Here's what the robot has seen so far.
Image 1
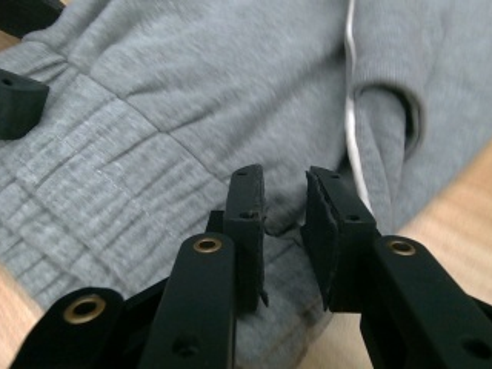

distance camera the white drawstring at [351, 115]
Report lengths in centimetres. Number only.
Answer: 11.9
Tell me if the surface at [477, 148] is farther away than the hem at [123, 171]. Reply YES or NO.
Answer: YES
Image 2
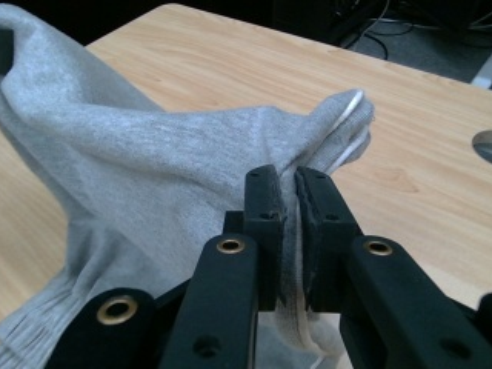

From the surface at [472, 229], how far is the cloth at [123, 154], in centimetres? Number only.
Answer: 25.5
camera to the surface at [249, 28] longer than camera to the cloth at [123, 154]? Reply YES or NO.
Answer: YES
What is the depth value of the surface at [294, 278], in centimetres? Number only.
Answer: 9.1
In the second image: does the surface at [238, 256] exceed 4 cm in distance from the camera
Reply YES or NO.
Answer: YES
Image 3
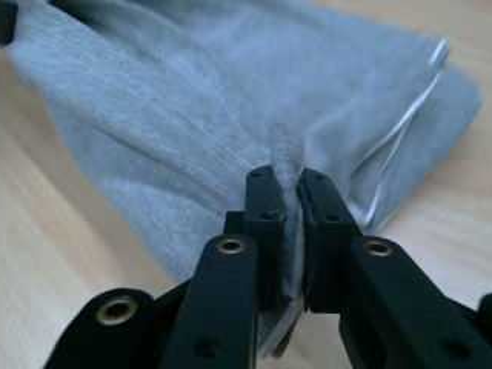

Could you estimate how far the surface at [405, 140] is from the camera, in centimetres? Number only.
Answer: 16.5
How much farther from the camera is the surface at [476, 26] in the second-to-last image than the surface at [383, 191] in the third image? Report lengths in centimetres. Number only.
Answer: 143.2
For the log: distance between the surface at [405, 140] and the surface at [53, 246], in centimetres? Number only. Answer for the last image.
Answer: 18.7
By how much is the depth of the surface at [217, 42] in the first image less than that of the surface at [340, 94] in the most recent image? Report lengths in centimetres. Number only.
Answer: 3.3
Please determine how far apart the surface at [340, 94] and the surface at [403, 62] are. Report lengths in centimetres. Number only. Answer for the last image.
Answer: 4.4
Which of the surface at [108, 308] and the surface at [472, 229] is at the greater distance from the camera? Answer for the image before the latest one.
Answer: surface at [472, 229]
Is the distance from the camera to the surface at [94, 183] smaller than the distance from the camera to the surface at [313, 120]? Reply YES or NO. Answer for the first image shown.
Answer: YES
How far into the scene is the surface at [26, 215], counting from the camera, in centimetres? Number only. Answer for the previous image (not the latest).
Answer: 31.3
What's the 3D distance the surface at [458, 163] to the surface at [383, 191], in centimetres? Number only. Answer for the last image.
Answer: 5.2
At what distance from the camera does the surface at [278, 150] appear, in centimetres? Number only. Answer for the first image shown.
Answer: 12.3
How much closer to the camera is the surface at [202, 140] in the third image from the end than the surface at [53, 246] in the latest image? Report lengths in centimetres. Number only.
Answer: 5.8
